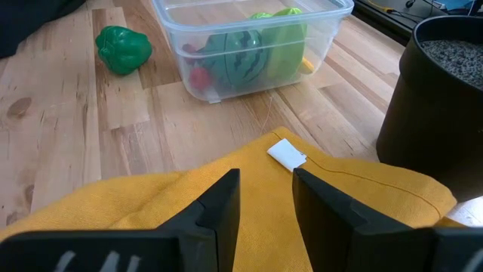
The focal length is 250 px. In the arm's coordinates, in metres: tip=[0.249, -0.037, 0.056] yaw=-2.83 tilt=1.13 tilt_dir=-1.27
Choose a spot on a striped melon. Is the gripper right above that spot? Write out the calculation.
Striped melon: pixel (235, 67)
Where the gripper would land: (257, 238)
Gap right in the picture ≈ -0.019 m
Gap up in the picture ≈ 0.137 m
Picture right, in the arm's axes = (cos(yaw), sin(yaw)) = (cos(-2.83), sin(-2.83)) = (-0.952, -0.307)
Picture up, in the arm's axes = (-sin(yaw), cos(yaw)) = (0.307, -0.952)
Move = gap right × picture right + gap up × picture up = -0.019 × (-0.952, -0.307) + 0.137 × (0.307, -0.952) = (0.060, -0.125) m
Target = tip + move = (0.249, -0.037) + (0.060, -0.125) = (0.309, -0.162) m
Distance to move = √(0.060² + (-0.125)²) = 0.139 m
Lined up (within 0.02 m)? 0.139 ≥ 0.02, so no
